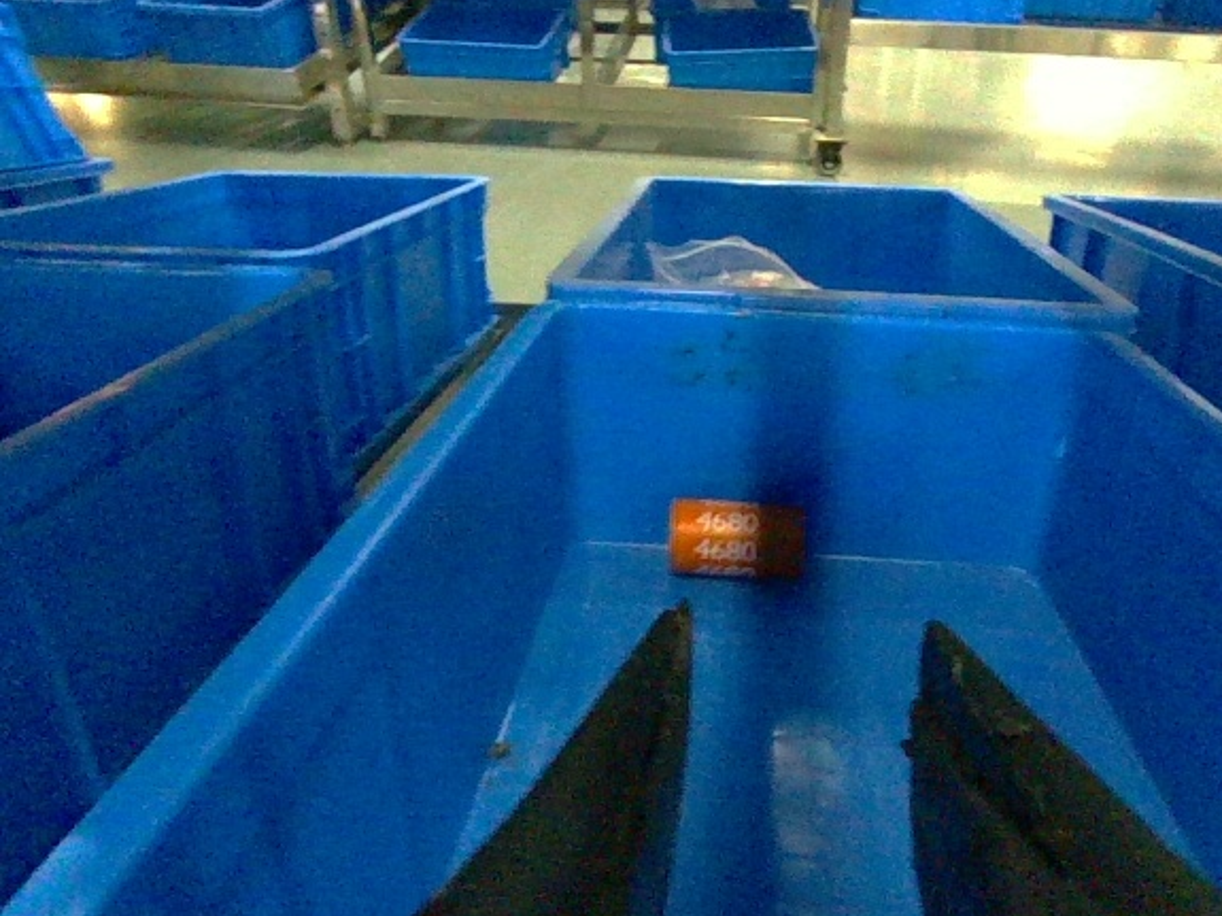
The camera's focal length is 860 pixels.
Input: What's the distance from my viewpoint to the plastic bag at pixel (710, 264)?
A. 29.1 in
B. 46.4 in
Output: A. 29.1 in
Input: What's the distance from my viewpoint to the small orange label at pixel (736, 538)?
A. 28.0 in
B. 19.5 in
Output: B. 19.5 in
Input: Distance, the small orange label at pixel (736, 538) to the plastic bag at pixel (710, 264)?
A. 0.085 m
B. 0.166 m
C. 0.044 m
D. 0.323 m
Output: D. 0.323 m
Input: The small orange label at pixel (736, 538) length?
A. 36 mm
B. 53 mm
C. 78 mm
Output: C. 78 mm
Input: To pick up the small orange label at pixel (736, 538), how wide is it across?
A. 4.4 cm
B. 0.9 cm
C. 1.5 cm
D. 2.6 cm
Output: A. 4.4 cm
